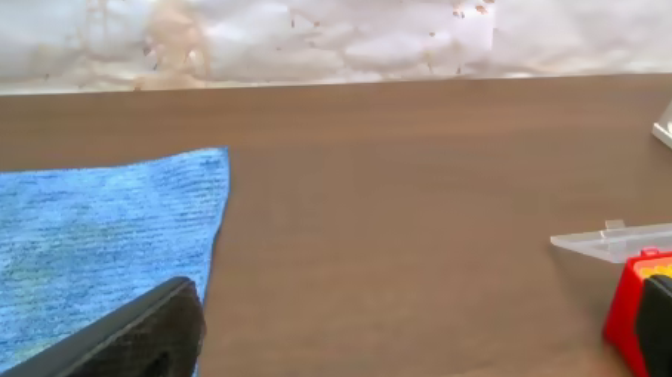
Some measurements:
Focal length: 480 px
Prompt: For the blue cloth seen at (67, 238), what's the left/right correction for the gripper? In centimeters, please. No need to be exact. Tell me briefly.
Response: Taken left-right from the claw, the blue cloth seen at (67, 238) is located 26 cm left.

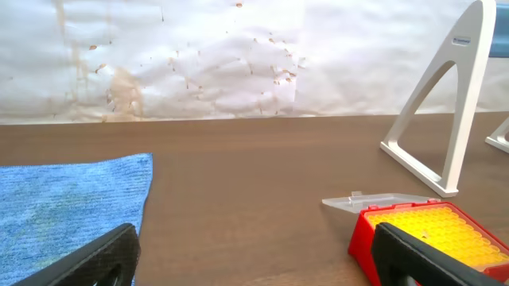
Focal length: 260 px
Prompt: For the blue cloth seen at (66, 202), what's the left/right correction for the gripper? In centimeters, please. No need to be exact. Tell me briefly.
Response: Taken left-right from the claw, the blue cloth seen at (66, 202) is located 26 cm left.

